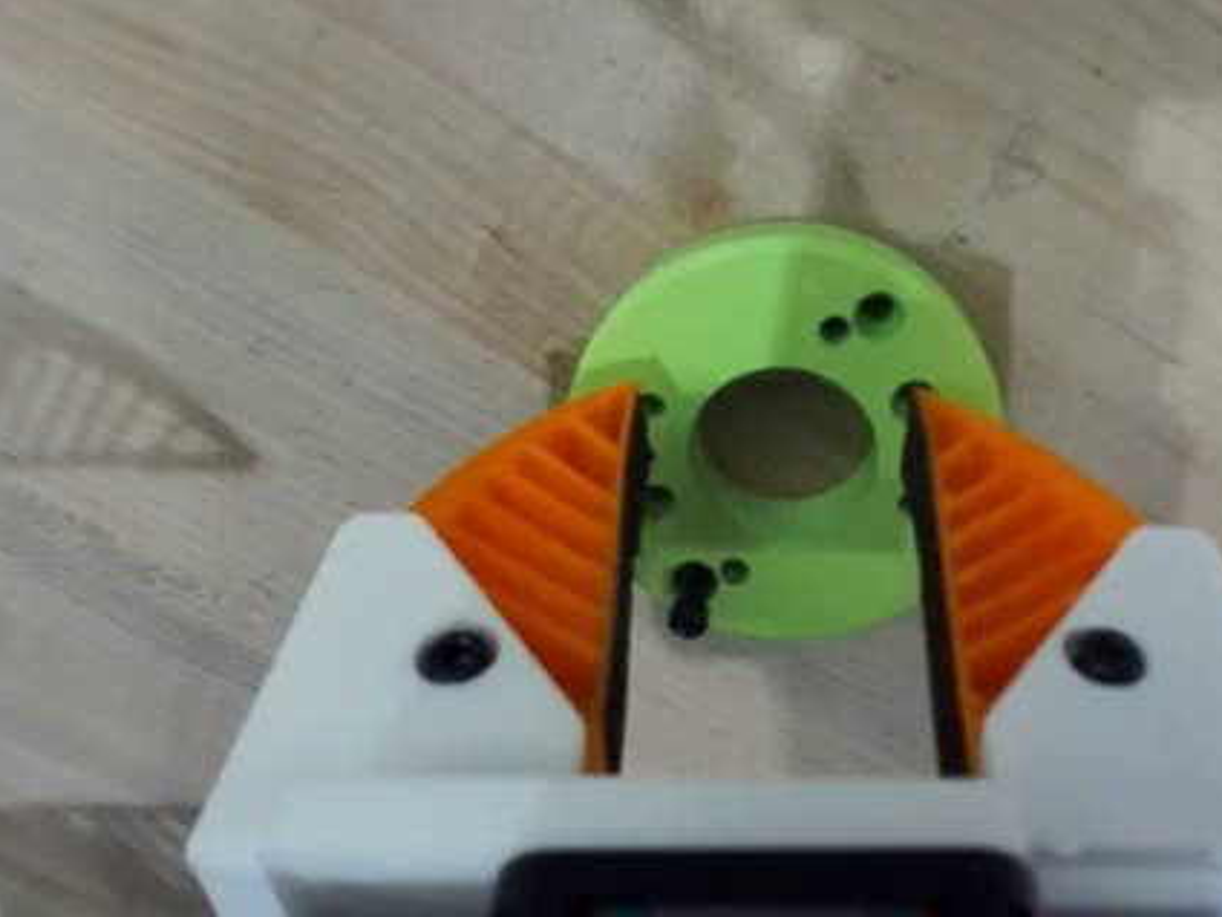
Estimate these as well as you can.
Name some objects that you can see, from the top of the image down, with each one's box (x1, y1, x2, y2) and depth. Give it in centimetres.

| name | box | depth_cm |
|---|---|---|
| green plastic disc | [574, 222, 1003, 640] | 20.0 |
| black screw | [669, 562, 718, 640] | 21.7 |
| black screw | [1063, 629, 1147, 686] | 9.6 |
| black screw | [415, 629, 499, 683] | 9.9 |

